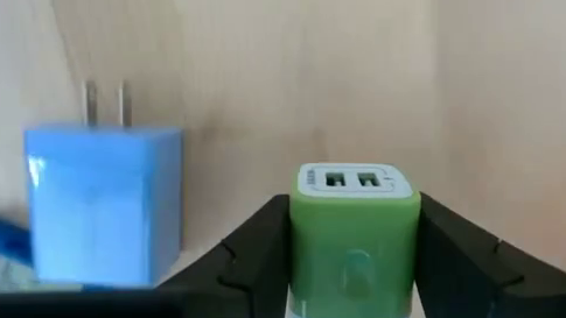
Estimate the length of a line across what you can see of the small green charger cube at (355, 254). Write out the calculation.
Physical span ≈ 2.8 cm
Edge pixels: (293, 254), (414, 254)
Apparent span = 414 − 293 = 121 px
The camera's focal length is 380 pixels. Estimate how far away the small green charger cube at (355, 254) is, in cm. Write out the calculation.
Depth = focal length × physical span / apparent span = 380 × 2.8 / 121 = 8.8 cm
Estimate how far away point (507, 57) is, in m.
0.15
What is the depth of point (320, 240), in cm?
8.7
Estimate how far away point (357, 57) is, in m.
0.15
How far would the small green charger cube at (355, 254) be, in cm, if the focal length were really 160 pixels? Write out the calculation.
Depth = focal length × physical span / apparent span = 160 × 2.8 / 121 = 3.7 cm
